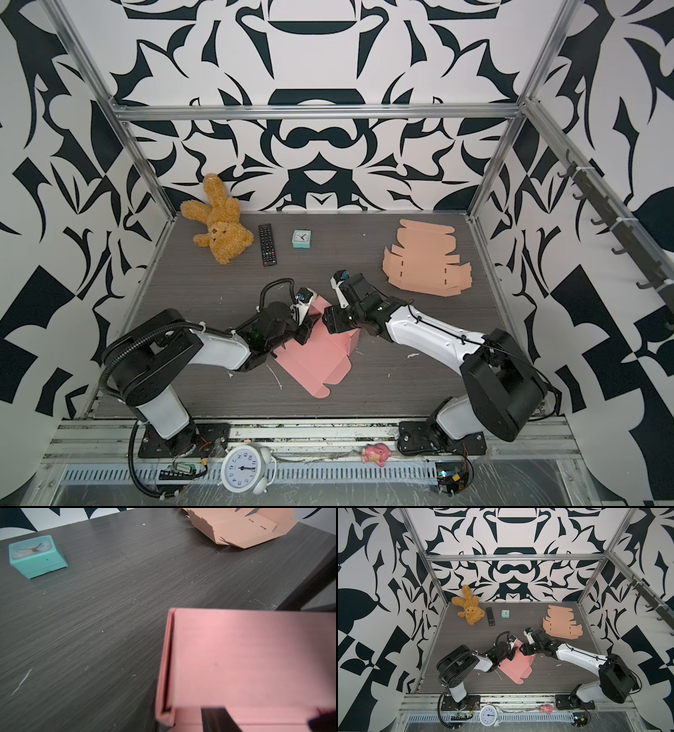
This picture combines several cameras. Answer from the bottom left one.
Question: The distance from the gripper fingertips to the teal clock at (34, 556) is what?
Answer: Looks like 0.280 m.

